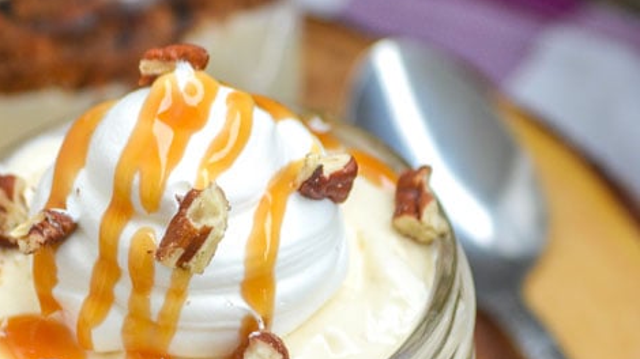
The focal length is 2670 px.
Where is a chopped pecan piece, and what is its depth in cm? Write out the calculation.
Pixel: (195, 230)
Endpoints: (174, 265), (218, 186)
Apparent size = √((218 - 174)² + (265 - 186)²) = 90 px
Actual size ≈ 1.1 cm
Distance = focal length · actual size / apparent size = 2670 · 1.1 / 90 = 32.6 cm
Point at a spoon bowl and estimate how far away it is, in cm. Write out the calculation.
Pixel: (458, 152)
Endpoints: (381, 41), (531, 264)
Apparent size = √((531 - 381)² + (264 - 41)²) = 269 px
Actual size ≈ 4.8 cm
Distance = focal length · actual size / apparent size = 2670 · 4.8 / 269 = 47.6 cm
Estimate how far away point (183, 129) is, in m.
0.338
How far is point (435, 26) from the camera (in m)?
0.556
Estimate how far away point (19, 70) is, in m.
0.449
